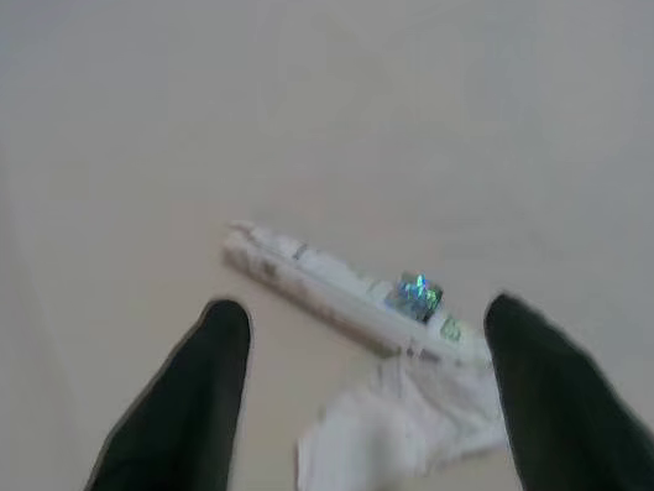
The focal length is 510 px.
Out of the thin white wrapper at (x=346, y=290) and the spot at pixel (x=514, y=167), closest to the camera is the thin white wrapper at (x=346, y=290).
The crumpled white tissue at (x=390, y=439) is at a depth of 19.7 centimetres.
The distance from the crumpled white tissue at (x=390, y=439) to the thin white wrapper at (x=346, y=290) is 6.9 centimetres.
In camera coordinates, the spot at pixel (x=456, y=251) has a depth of 24.7 centimetres.
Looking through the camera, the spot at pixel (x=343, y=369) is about 21.7 centimetres away.
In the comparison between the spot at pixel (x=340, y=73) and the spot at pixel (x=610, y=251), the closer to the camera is the spot at pixel (x=610, y=251).
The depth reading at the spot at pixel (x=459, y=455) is 19.2 centimetres.
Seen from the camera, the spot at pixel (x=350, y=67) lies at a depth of 34.7 centimetres.
